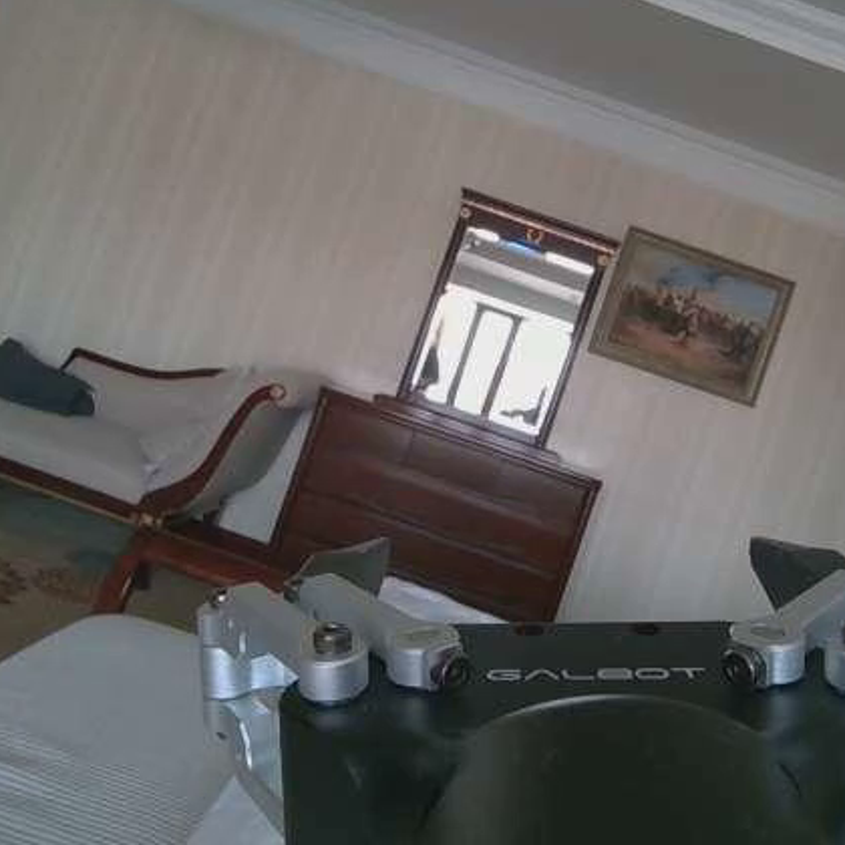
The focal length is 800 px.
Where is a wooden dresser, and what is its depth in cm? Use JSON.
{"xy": [433, 501], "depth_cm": 299.8}
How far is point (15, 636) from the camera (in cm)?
211.9
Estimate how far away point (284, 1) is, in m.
3.466
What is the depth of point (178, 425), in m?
3.033
